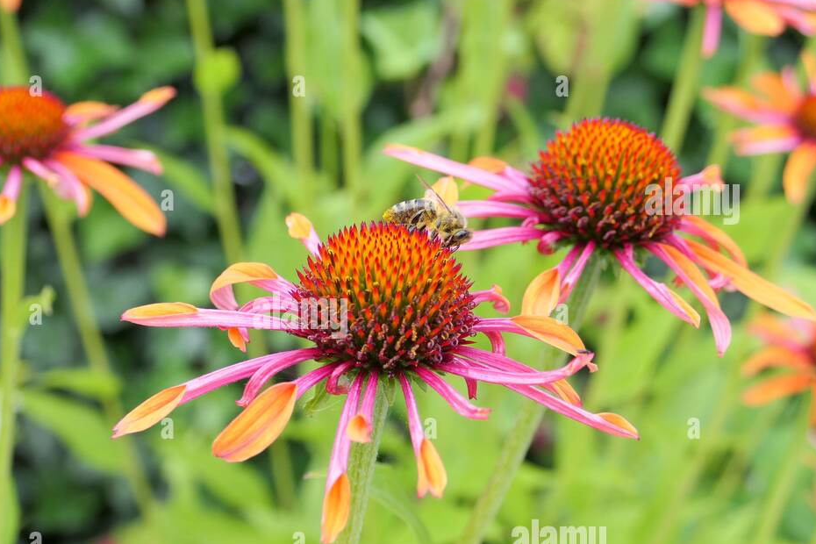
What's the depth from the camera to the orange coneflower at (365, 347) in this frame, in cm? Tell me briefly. The orange coneflower at (365, 347) sits about 26.2 centimeters away.
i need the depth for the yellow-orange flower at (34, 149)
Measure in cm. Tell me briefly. Its depth is about 36.6 centimeters.
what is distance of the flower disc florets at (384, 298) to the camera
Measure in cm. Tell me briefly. Estimated at 26.4 centimeters.
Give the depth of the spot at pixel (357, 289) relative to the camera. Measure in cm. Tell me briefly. Estimated at 26.6 centimeters.
